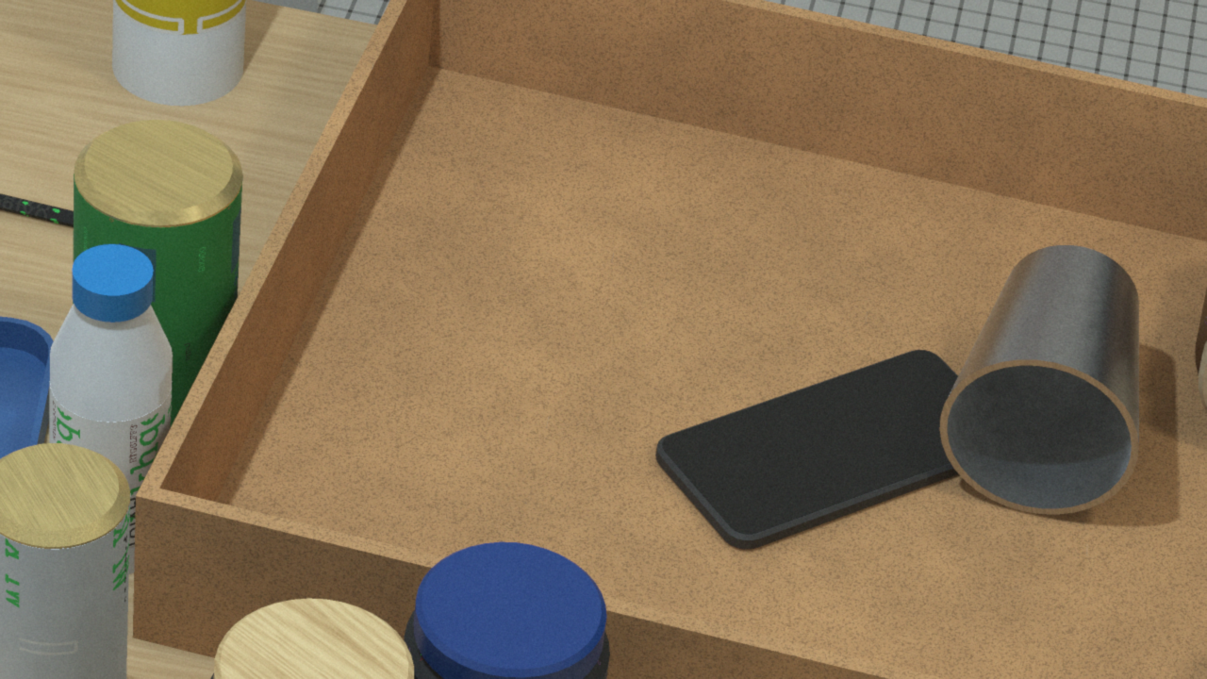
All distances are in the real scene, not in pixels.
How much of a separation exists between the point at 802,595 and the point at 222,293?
0.26m

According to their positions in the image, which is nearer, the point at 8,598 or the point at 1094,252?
the point at 8,598

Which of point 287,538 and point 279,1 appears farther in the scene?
point 279,1

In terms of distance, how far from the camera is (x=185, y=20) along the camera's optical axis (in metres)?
1.69

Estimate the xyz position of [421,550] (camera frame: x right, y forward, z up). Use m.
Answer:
(-0.073, 1.515, -0.084)

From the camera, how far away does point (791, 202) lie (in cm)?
170.8

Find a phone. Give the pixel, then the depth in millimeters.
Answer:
(816, 451), 1570 millimeters

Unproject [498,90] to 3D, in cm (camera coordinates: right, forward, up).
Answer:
(-4.8, 175.1, 11.5)

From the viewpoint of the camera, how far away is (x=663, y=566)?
4.991 ft

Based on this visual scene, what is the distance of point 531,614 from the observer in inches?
51.40

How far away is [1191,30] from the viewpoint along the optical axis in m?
3.15

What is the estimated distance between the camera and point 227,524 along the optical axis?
141.6 centimetres

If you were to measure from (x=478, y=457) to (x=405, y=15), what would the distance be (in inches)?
8.98

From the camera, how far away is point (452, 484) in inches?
60.86

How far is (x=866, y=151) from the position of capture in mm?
1730

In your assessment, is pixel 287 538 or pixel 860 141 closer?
pixel 287 538

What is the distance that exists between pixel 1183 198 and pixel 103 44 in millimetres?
499

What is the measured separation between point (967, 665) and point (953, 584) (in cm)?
4.5
